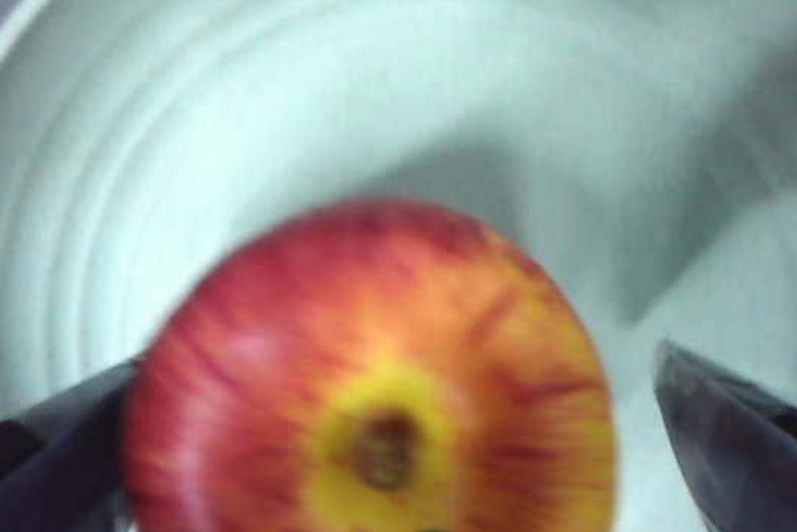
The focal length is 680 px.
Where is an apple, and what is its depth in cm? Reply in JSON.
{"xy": [377, 380], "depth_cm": 8.1}
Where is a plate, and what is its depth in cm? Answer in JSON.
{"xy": [598, 57], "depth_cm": 13.2}
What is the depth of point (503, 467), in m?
0.084
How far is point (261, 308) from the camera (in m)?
0.081
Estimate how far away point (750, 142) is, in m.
0.131
